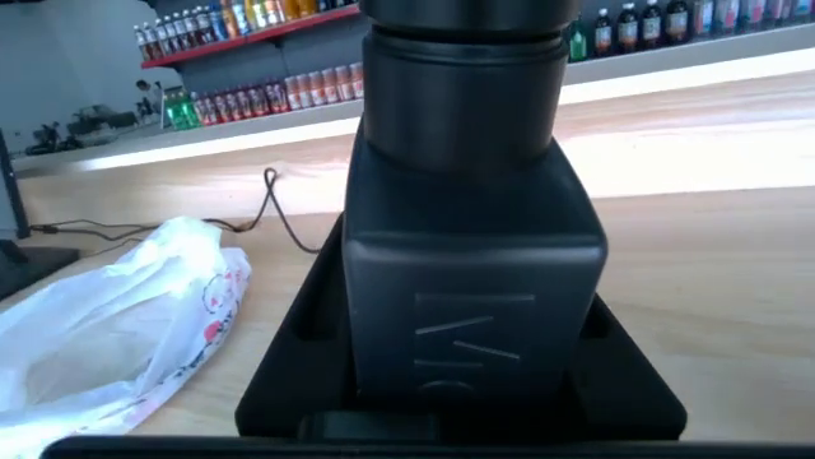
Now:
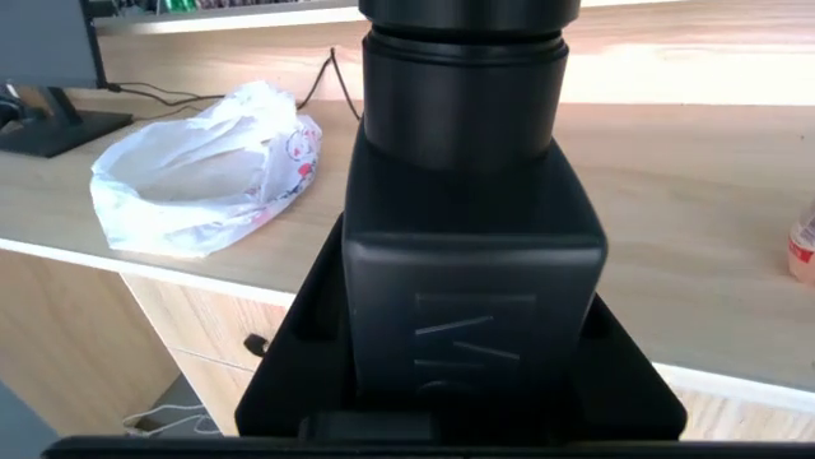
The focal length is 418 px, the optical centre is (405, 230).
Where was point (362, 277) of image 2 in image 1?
on the gripper
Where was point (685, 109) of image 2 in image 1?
[669, 199]
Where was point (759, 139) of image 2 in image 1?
[764, 240]
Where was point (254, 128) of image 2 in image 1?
[182, 267]
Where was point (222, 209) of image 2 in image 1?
[77, 417]
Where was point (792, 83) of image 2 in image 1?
[790, 162]
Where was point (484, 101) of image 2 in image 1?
on the gripper
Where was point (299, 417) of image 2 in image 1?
on the gripper
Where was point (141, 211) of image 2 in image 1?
out of view
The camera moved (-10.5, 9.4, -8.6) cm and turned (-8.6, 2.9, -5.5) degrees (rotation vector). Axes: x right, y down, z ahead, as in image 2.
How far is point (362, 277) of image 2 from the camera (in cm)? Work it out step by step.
In image 1: it moves with the camera, so can't triangulate
Depth by eye ≈ 6.0 cm
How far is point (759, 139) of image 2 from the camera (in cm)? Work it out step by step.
In image 1: (764, 240)
Lens distortion: small
With the camera's turn undone = (764, 240) rotated by (8.6, -2.9, 5.5) degrees = (730, 210)
Shift in y = 210 − 139 = 71 px
Pixels from centre = 210 − 230 = -20 px
Depth = (focal length × move down − pixels from centre × move ahead) / shift = (418 × 9.4 − (-20) × (-8.6)) / 71 = (3929.2 − 172) / 71 = 3757.2 / 71 = 52.9 cm
